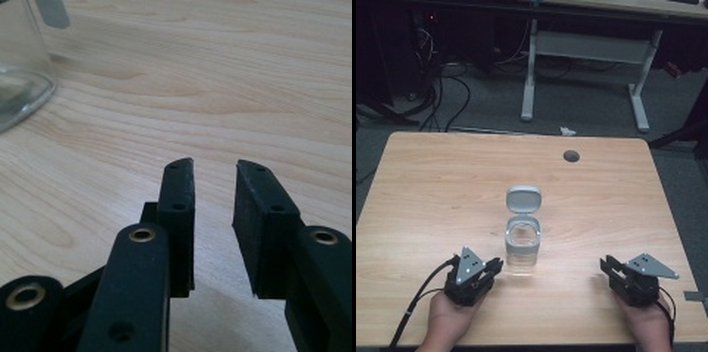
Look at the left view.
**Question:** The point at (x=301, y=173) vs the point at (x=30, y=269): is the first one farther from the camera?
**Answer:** yes

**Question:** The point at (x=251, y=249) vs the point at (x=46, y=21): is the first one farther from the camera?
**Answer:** no

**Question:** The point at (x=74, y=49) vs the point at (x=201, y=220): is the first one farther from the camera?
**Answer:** yes

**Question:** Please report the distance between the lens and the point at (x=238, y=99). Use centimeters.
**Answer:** From the lens, the point at (x=238, y=99) is about 21.0 centimetres away.

